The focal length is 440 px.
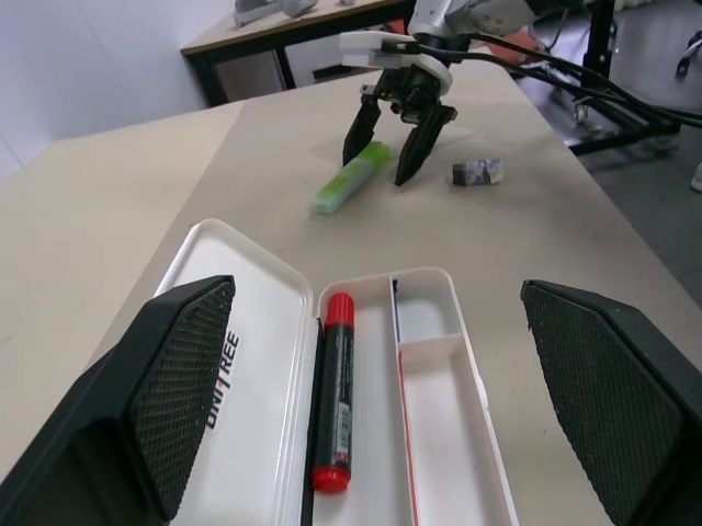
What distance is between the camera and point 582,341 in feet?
0.254

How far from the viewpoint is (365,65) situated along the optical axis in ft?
1.113

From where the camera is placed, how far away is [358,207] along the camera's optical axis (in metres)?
0.370

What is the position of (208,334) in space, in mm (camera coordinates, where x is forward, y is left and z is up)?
(86, 28, -14)

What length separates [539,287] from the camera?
0.097 meters

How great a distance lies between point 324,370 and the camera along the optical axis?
22.3cm

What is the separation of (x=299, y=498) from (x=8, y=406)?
22.0 cm

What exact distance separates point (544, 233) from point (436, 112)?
0.477 ft

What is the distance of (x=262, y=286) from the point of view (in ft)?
0.790

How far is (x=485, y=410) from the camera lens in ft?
0.638

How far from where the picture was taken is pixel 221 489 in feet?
0.521

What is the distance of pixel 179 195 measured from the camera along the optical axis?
470mm

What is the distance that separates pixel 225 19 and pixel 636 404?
1.378 m

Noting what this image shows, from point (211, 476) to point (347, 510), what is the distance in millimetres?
61

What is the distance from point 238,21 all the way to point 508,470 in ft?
3.972

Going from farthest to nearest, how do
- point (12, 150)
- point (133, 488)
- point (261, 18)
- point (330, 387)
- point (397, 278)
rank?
1. point (261, 18)
2. point (12, 150)
3. point (397, 278)
4. point (330, 387)
5. point (133, 488)

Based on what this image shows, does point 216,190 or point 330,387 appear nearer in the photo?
point 330,387

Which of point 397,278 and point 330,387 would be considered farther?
point 397,278

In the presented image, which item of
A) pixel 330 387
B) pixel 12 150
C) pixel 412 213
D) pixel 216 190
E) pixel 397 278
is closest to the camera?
pixel 330 387

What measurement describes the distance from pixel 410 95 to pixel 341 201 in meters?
0.106

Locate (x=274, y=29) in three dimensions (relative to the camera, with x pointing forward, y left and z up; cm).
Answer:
(99.8, 17.8, 55.4)

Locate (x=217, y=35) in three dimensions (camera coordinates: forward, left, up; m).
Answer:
(1.049, 0.328, 0.567)

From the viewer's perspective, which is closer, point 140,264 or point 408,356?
point 408,356
